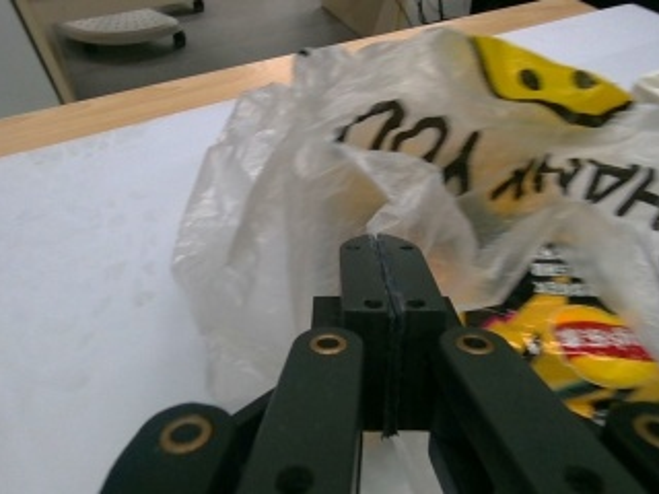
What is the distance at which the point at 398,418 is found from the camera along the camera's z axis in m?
0.082

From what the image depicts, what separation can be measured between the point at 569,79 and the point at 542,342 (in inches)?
4.57

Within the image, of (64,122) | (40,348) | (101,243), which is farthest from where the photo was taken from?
(64,122)

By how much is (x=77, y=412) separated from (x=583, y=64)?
537 millimetres

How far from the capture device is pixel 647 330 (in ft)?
0.616

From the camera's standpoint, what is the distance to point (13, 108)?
1227 mm

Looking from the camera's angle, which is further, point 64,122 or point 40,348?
point 64,122

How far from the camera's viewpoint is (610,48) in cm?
49.4

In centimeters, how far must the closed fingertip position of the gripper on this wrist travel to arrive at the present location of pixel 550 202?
14.0

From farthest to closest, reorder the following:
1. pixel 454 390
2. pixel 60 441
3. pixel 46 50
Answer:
pixel 46 50
pixel 60 441
pixel 454 390

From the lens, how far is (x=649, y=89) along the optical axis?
283 millimetres

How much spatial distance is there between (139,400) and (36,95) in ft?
4.413

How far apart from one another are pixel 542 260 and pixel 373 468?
4.85 inches

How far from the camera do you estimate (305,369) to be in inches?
2.60

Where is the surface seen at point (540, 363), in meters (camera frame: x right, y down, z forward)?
(0.084, 0.046, 0.176)

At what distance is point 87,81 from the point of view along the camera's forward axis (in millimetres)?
1569

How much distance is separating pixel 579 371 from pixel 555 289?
0.040m

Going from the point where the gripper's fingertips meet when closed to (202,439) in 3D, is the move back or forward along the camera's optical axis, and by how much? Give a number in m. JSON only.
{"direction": "back", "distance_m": 0.058}

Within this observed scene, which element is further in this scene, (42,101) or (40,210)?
(42,101)

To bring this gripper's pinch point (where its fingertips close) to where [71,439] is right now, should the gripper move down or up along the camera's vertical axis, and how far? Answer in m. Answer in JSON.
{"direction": "down", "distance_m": 0.082}

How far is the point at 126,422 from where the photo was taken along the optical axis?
0.699 feet

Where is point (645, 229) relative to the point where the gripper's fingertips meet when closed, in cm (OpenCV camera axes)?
(13.2, -1.5, 8.5)

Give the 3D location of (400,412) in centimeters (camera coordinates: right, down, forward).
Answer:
(1.3, 3.0, 8.2)

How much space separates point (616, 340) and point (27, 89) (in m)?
1.480

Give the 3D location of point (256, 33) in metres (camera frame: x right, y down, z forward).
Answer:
(-0.300, -0.881, 1.839)

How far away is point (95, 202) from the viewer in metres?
0.312

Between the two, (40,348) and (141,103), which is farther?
(141,103)
